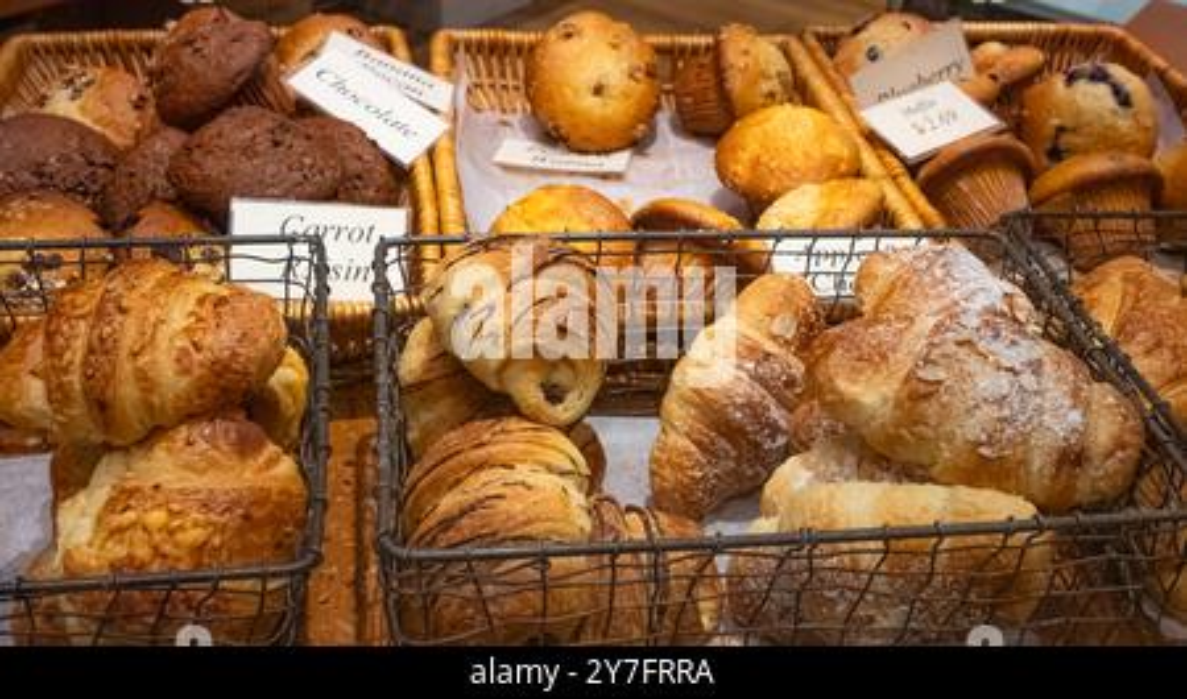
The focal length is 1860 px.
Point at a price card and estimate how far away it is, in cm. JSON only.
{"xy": [325, 225], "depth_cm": 102.7}
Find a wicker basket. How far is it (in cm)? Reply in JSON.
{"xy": [507, 98], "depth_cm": 129.6}
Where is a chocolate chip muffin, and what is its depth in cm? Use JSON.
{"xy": [251, 162], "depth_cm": 105.5}
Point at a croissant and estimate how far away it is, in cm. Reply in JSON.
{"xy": [972, 386], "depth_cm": 81.7}
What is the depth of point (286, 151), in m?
1.067
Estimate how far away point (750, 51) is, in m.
1.222
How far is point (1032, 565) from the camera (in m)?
0.796
